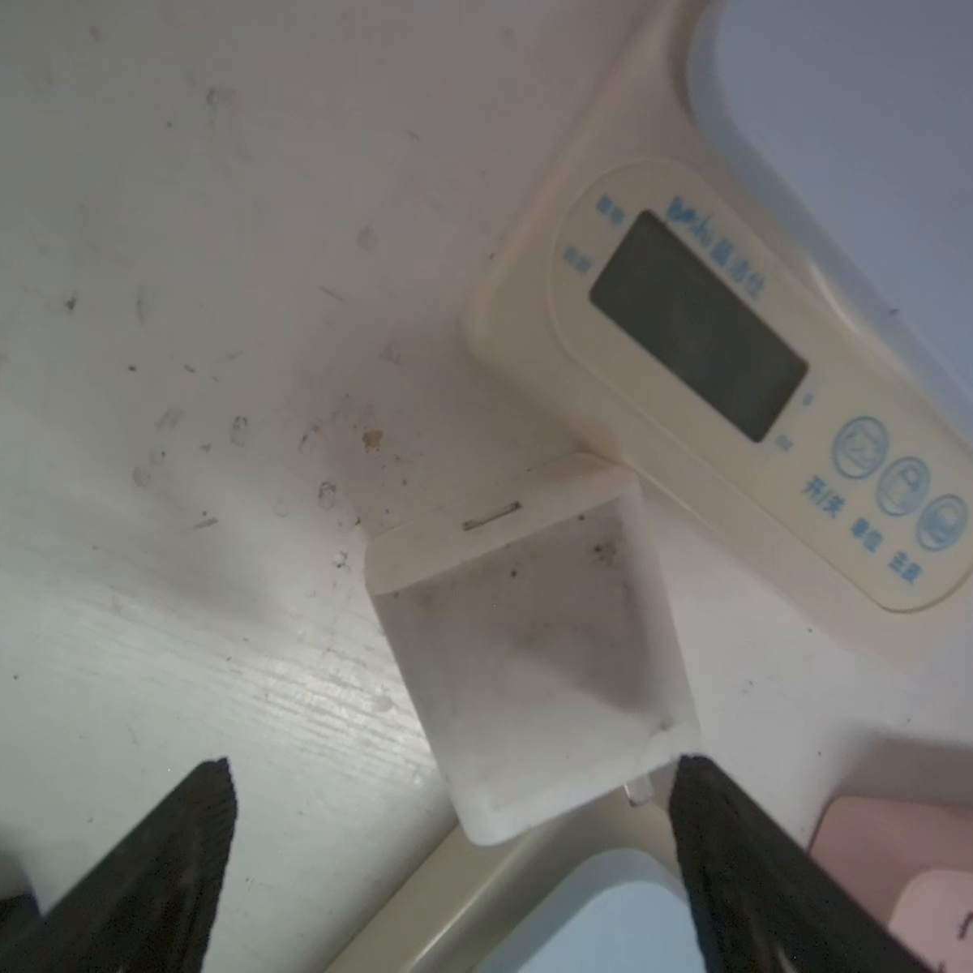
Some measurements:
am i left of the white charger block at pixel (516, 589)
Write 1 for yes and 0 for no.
1
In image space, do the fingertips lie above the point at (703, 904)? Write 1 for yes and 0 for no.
1
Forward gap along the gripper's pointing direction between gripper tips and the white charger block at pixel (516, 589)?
about 1.9 cm
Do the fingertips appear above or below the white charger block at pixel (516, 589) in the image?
below
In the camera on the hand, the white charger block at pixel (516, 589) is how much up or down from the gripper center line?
up by 2.5 cm
